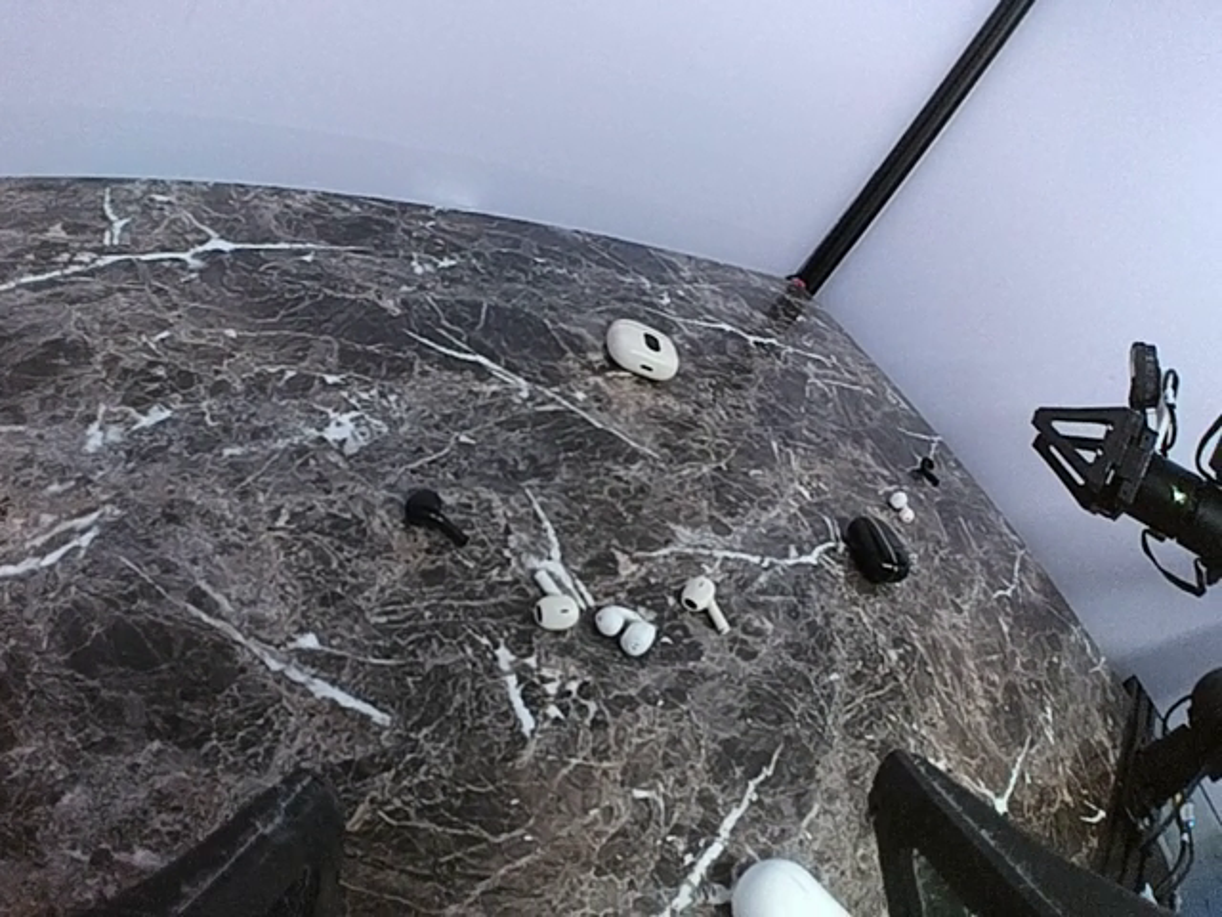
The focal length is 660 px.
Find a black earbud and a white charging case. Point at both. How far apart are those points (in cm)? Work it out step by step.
Black earbud: at (422, 511), depth ~ 27.1 cm
White charging case: at (638, 344), depth ~ 44.3 cm
Difference across the image ~ 14.4 cm
Depth difference = 44.3 - 27.1 = 17.2 cm
Distance = sqrt(difference across the image**2 + depth difference**2) = sqrt(14.4**2 + 17.2**2) = 22.4 cm
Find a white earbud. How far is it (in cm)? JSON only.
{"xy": [697, 593], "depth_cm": 31.9}
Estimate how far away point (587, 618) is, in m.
0.289
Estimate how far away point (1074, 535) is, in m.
0.669
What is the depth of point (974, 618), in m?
0.471
